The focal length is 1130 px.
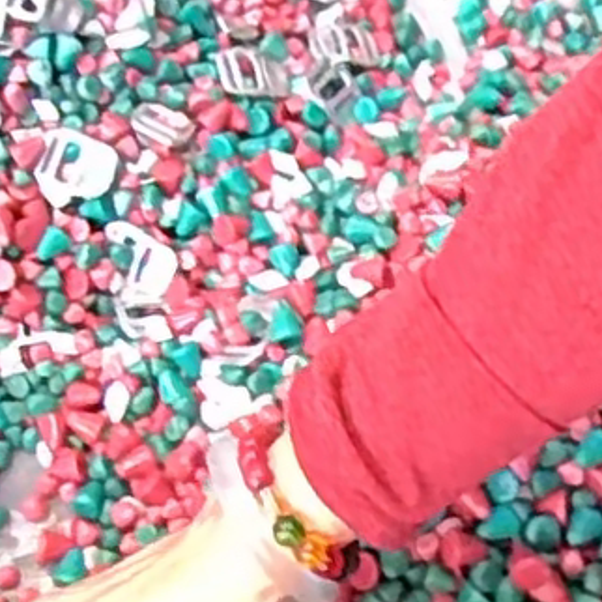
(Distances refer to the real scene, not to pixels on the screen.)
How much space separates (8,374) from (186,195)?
119 millimetres

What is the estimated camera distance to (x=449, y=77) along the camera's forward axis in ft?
2.032

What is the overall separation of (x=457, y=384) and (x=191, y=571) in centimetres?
10.8

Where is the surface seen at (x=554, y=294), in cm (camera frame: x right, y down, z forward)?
(6.8, -0.2, 31.1)

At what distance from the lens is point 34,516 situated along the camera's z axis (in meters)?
0.488

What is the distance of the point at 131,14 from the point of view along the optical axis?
55.7 centimetres

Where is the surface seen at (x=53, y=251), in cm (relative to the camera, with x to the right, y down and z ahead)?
(-11.6, -2.3, 52.4)

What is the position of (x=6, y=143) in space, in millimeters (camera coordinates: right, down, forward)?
(-138, -74, 523)

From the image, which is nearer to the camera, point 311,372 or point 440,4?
point 311,372

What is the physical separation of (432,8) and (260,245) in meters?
0.205

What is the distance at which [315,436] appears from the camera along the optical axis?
0.341 metres

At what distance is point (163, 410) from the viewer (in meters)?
0.498

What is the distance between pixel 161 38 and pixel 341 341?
272mm

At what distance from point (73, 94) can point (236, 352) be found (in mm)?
152

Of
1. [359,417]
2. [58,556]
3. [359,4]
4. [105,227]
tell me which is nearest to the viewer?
[359,417]

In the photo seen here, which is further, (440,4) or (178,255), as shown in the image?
(440,4)

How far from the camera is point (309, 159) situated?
563 mm

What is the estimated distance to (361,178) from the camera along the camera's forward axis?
551 millimetres

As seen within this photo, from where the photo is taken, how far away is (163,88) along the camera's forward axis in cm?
55.3

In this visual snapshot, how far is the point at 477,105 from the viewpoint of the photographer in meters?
0.585

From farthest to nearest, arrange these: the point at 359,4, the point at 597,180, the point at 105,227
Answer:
the point at 359,4
the point at 105,227
the point at 597,180

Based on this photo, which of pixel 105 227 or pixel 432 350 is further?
pixel 105 227

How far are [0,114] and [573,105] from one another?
1.012 feet
